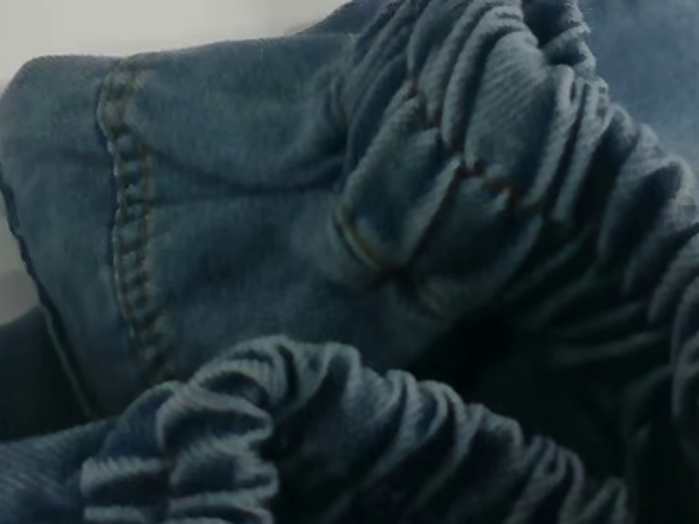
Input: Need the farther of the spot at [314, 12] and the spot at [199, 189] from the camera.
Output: spot at [314, 12]
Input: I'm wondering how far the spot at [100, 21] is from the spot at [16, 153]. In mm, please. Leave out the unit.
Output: 57
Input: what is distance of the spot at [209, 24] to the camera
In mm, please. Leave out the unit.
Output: 293
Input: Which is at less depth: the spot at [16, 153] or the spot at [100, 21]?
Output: spot at [16, 153]
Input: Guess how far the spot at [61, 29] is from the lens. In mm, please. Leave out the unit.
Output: 275
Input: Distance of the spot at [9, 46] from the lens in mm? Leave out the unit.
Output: 269
